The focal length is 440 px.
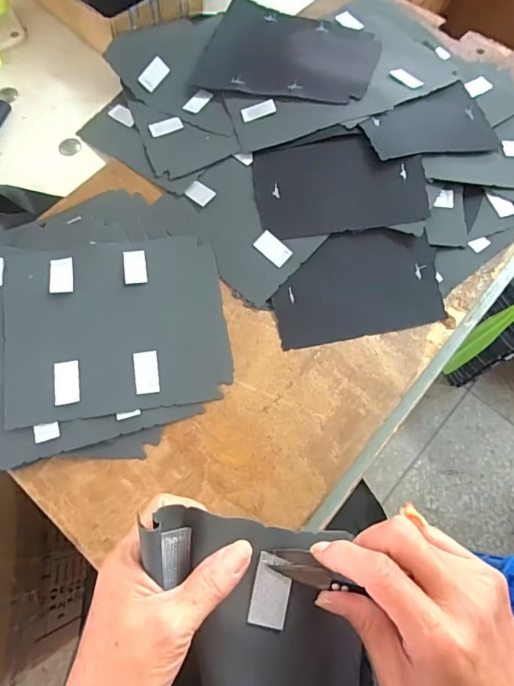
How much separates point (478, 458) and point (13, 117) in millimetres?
1237

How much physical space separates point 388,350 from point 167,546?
270 millimetres

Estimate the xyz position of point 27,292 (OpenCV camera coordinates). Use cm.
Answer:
(-21.1, -4.7, 40.4)

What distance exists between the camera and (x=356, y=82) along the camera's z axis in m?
0.502

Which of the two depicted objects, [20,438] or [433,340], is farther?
[433,340]

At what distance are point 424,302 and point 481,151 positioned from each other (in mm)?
207

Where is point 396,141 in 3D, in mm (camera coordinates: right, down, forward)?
(143, -206, 454)

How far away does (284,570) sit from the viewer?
9.65 inches

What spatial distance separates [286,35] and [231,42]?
0.243 feet

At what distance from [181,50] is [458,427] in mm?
1097

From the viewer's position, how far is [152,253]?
0.435 m

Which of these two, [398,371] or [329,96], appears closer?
[398,371]

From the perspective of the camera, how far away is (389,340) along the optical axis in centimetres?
42.6

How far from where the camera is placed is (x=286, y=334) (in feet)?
1.384

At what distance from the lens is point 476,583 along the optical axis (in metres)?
0.217

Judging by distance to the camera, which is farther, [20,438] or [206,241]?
[206,241]

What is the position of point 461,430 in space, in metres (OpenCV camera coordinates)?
(0.548, 0.234, 1.210)

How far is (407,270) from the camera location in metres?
0.441

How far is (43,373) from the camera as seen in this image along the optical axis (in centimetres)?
38.3

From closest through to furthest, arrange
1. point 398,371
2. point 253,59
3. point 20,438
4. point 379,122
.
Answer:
point 20,438
point 398,371
point 379,122
point 253,59

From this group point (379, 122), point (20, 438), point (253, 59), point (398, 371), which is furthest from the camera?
point (253, 59)

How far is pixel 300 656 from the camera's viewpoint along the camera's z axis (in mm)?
244

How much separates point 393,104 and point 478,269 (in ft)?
0.654
